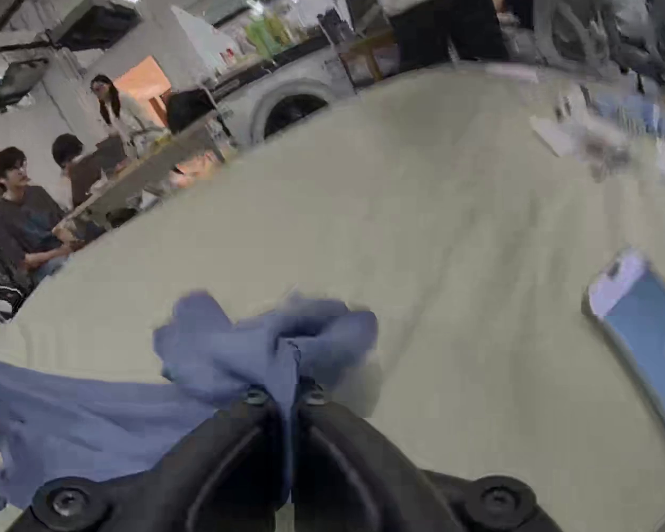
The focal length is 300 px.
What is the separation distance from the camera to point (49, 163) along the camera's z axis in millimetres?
3529

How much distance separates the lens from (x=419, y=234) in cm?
29.8

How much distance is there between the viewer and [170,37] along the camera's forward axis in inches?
161.41

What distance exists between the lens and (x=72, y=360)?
1.180 feet

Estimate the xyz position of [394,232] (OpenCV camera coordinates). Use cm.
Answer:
(6.7, -3.5, 31.6)

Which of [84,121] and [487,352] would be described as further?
[84,121]

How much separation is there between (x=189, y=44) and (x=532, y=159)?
6.486 metres

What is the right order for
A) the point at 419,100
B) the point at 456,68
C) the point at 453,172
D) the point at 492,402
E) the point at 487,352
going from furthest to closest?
the point at 456,68, the point at 419,100, the point at 453,172, the point at 487,352, the point at 492,402

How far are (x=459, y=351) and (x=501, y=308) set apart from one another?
4.7 cm

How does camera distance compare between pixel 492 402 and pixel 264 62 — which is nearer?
pixel 492 402

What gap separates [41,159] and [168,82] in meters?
2.949

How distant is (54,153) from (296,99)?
160.2 centimetres

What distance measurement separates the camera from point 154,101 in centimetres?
478.4

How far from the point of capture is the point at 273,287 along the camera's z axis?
325 millimetres

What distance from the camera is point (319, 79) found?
3.716 feet

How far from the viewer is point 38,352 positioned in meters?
0.426

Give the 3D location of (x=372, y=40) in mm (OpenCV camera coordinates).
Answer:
(205, -931, 1032)

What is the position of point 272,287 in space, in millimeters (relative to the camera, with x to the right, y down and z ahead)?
(-65, 24, 326)

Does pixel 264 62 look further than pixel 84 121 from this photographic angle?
No

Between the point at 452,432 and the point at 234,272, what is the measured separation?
31.3 centimetres

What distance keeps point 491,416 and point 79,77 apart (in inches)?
284.09

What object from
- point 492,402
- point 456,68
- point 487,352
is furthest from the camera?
point 456,68

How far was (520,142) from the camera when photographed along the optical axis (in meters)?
0.341
